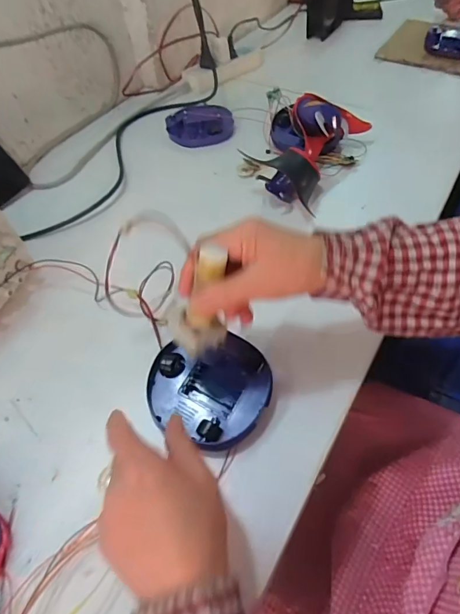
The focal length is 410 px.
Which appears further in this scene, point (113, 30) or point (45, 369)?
point (113, 30)

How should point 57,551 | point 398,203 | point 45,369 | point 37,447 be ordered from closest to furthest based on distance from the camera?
point 57,551 < point 37,447 < point 45,369 < point 398,203

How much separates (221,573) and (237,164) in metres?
0.511

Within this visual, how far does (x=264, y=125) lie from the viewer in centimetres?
63.4

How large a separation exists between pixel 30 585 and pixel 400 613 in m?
0.341

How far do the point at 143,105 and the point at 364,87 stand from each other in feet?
1.360

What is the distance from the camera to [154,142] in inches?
26.15

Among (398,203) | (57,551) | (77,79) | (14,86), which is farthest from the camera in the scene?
(398,203)

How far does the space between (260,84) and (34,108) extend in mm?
386

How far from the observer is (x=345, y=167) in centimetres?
57.3

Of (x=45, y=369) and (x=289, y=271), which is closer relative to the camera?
(x=289, y=271)

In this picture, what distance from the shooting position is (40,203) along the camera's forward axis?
1.981ft

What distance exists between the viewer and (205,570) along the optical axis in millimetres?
239

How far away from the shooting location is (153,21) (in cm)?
67.0

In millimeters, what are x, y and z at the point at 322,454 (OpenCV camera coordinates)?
(82, 129, 367)

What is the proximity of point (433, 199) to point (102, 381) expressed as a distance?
28.73 inches

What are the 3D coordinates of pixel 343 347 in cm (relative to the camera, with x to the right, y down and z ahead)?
(11.6, 3.9, 41.0)

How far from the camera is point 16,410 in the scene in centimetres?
41.8

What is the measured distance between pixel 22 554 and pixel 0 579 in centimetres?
1.9

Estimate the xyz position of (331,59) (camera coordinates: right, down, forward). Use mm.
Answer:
(193, -474, 742)

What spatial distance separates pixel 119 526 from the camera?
0.257 metres

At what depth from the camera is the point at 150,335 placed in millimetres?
442

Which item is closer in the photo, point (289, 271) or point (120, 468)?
point (120, 468)
